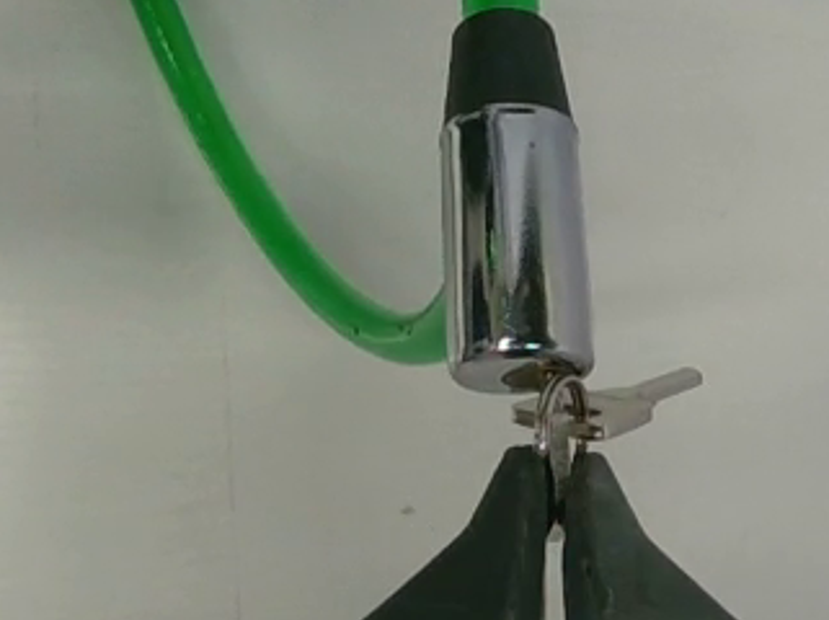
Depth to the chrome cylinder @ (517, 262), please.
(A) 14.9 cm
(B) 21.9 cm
A
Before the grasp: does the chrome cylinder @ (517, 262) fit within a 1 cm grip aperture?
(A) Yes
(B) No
B
